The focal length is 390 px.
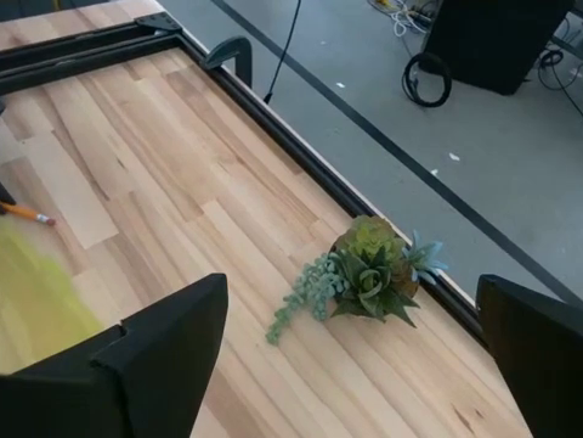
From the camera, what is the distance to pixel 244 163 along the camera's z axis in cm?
57.2

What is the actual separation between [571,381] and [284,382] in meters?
0.366

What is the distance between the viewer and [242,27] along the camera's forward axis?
2.384 metres

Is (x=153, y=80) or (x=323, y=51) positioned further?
(x=323, y=51)

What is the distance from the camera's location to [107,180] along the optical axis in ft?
1.722

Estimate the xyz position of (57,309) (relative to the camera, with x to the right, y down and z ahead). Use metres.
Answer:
(-0.239, 0.093, 0.419)

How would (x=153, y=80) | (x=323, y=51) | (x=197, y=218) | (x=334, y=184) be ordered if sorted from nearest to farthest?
(x=197, y=218)
(x=334, y=184)
(x=153, y=80)
(x=323, y=51)

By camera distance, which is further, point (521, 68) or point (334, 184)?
point (521, 68)

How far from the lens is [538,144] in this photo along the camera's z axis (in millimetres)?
2035

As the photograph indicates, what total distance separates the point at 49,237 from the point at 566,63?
3.111 m

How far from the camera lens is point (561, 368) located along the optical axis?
0.072 meters

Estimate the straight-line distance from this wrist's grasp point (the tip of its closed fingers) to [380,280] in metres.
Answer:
0.278

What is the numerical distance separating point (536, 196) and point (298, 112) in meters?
1.223

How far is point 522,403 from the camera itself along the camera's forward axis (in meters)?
0.084

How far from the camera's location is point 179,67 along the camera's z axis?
0.688 metres

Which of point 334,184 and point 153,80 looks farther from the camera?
point 153,80

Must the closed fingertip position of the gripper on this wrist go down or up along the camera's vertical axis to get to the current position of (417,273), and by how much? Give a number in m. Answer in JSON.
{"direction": "down", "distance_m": 0.034}

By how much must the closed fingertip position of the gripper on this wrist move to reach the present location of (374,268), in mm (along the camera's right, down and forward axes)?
(63, 28, 269)

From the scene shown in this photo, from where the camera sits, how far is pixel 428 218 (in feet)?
5.459

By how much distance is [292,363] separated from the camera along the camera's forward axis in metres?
0.416

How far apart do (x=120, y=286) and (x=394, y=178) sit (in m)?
1.515

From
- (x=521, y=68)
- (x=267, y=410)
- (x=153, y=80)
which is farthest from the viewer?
(x=521, y=68)

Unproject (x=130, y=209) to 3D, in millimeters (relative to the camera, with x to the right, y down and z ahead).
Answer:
(-198, -11, 503)

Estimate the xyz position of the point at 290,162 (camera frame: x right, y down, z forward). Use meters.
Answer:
(0.000, -0.083, 0.584)

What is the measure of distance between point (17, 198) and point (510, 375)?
1.833 ft

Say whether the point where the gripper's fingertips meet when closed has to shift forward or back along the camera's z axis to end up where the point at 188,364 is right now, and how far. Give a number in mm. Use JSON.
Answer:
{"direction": "back", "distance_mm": 25}

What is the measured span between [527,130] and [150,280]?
7.412 ft
